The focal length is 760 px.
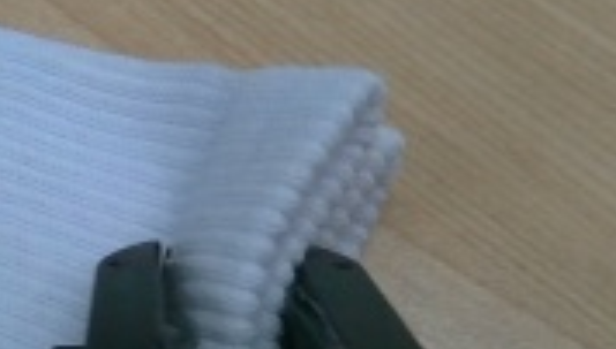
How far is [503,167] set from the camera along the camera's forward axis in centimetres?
13.2

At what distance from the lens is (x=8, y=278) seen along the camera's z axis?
93 mm

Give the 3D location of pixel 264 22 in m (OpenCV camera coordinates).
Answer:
(-0.009, -0.028, 0.143)

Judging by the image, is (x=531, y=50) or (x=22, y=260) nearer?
(x=22, y=260)

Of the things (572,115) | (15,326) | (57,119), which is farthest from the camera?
(572,115)

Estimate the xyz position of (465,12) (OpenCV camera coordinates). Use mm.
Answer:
(27, -28, 146)

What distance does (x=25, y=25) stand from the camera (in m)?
0.140

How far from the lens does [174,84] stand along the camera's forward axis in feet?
0.362

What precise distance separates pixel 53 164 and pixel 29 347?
0.027 metres

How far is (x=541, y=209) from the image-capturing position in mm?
129

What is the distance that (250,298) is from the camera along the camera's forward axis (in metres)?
0.085

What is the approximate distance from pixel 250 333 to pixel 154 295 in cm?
1.2

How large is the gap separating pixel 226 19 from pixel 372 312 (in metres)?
0.079

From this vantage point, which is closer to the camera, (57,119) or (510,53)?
(57,119)

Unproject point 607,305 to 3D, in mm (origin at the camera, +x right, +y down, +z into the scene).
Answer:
(44, 20, 122)

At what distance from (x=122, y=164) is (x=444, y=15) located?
0.228 feet

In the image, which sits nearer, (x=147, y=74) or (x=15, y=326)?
(x=15, y=326)

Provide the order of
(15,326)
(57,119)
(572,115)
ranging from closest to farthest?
(15,326) → (57,119) → (572,115)

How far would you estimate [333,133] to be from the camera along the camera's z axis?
9.7 cm

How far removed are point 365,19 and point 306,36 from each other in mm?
11

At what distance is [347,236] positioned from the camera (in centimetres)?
11.0

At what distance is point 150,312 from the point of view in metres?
0.076

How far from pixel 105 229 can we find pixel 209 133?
2.0 centimetres
